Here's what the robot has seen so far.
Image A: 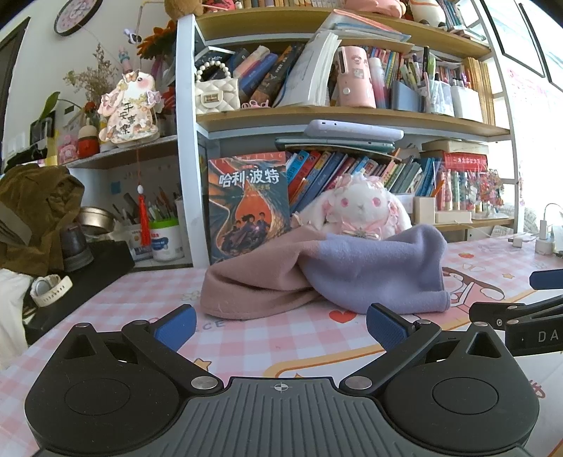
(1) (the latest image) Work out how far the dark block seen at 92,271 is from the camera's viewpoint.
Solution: 41 cm or so.
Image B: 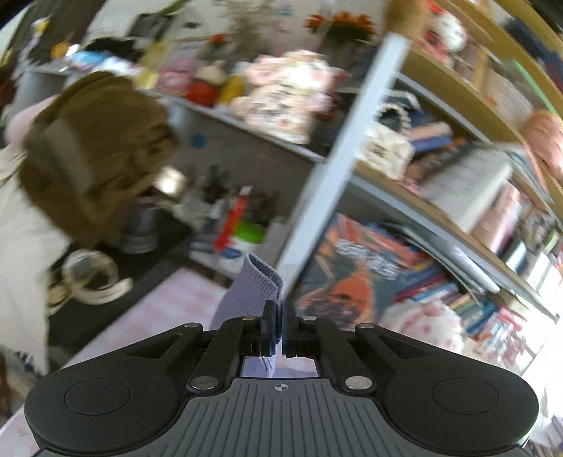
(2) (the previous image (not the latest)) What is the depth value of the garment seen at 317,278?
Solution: Looks like 32 cm.
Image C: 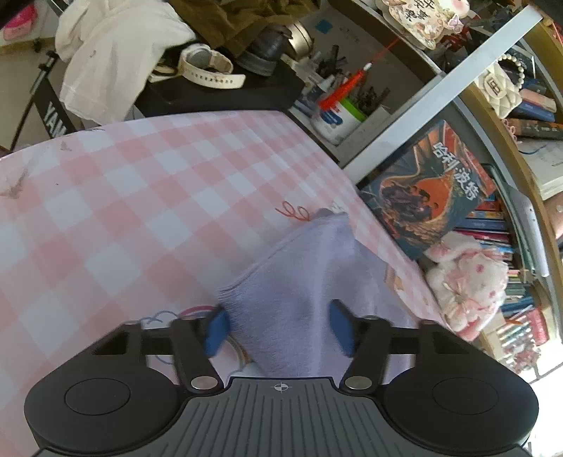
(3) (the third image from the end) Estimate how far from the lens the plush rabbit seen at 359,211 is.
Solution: I'd estimate 48 cm.
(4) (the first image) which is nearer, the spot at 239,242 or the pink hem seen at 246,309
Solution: Should be the pink hem seen at 246,309.
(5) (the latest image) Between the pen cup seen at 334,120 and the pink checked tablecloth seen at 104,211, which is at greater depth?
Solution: It's the pen cup.
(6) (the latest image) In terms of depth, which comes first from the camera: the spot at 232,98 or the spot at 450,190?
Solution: That's the spot at 232,98.
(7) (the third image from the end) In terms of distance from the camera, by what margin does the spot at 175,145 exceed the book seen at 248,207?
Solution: The spot at 175,145 is 11 cm farther back.
